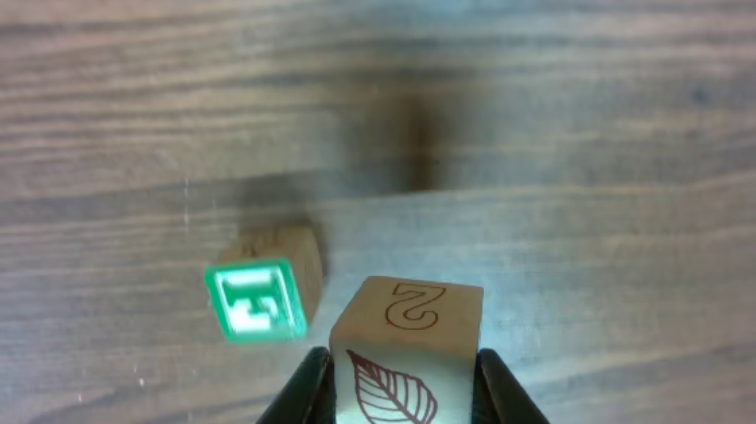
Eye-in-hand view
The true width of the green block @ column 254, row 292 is 1.1 in.
